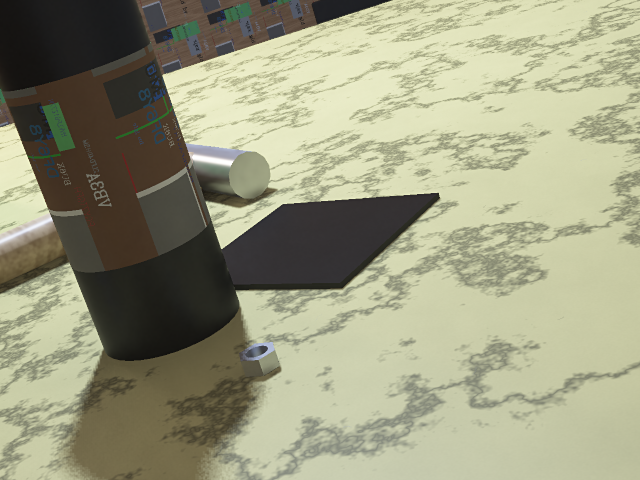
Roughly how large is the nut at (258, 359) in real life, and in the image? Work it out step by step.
Physical span ≈ 1.3 cm
Endpoints: (242, 365), (276, 354)
Span in pixels = √((276 - 242)² + (365 - 354)²) = 36 px
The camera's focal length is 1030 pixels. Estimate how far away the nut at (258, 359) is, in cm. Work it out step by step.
Distance = focal length × physical span / span in pixels = 1030 × 1.3 / 36 = 37.2 cm
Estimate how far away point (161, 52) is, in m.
2.920
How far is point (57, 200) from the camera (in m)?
0.396
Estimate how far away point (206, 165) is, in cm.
59.5
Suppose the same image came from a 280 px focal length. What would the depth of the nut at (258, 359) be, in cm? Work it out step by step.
Distance = focal length × physical span / span in pixels = 280 × 1.3 / 36 = 10.1 cm
